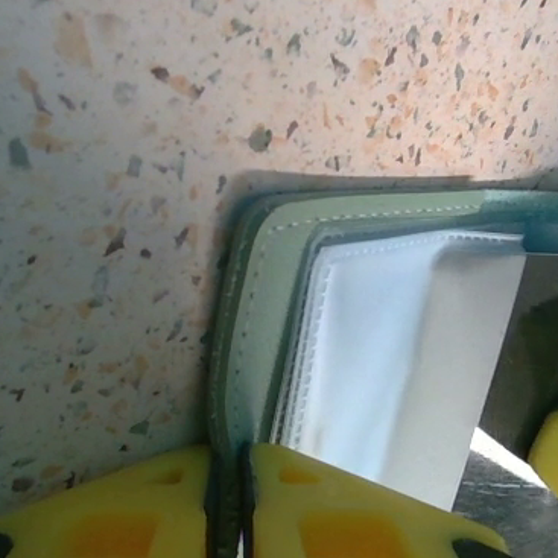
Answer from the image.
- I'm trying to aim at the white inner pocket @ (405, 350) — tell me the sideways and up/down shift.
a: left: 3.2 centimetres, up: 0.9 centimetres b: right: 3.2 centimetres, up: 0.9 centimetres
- b: right: 3.2 centimetres, up: 0.9 centimetres
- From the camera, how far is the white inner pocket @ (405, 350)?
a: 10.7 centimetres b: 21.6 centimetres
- a: 10.7 centimetres
